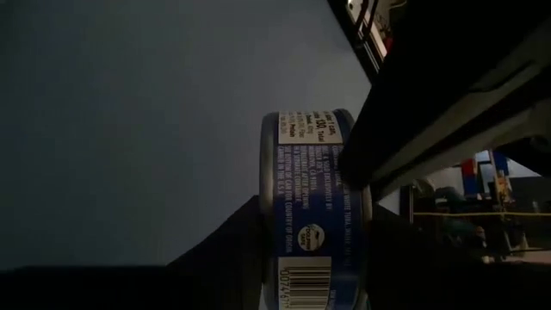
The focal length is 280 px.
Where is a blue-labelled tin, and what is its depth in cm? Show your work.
Position in the image: (316, 212)
Opposite edges: (263, 210), (370, 209)
Size in pixels = sqrt((370 - 263)^2 + (210 - 209)^2) = 107 px
Real size: about 3.2 cm
Distance = focal length * real size / size in pixels = 280 * 3.2 / 107 = 8.4 cm
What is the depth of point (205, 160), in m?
0.193
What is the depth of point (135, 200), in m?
0.152
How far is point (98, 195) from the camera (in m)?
0.138
